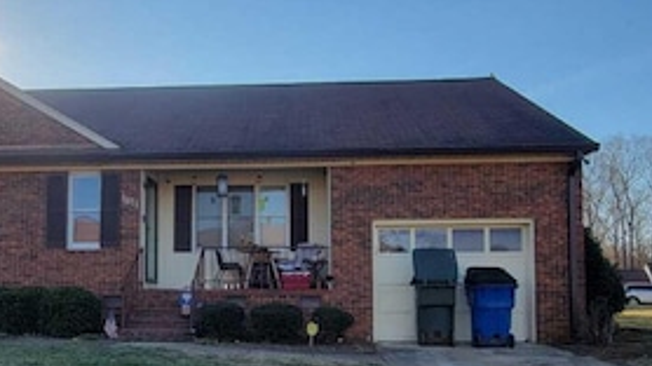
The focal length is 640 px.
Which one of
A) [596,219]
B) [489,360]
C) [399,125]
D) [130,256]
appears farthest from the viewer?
[596,219]

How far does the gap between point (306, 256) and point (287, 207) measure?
194 cm

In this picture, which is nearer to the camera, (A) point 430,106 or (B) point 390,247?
(B) point 390,247

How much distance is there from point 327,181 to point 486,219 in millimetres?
3284

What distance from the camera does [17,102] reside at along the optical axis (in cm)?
1325

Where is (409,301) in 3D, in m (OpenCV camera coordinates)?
(1.55, 2.30, 12.43)

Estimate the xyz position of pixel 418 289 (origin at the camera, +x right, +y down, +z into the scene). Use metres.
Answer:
(1.66, 2.00, 11.99)

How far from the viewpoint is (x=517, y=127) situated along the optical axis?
45.8 feet

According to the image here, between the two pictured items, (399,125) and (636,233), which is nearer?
(399,125)

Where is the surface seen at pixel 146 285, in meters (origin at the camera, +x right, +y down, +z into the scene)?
(-3.81, 2.16, 13.13)

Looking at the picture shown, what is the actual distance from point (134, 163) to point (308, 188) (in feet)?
12.5

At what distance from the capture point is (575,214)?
1279 cm

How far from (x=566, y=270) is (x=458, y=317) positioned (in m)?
2.16

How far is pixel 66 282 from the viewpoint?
12.2m

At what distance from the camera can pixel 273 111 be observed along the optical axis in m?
16.2

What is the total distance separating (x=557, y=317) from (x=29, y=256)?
10.3 meters

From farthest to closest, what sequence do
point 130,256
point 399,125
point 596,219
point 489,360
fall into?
point 596,219
point 399,125
point 130,256
point 489,360

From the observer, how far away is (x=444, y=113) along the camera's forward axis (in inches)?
606

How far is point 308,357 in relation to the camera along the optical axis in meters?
9.37

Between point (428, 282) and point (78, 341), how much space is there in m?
6.23

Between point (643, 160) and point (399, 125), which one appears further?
point (643, 160)

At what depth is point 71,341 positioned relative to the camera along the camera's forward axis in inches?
395

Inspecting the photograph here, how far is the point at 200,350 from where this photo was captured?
945 cm
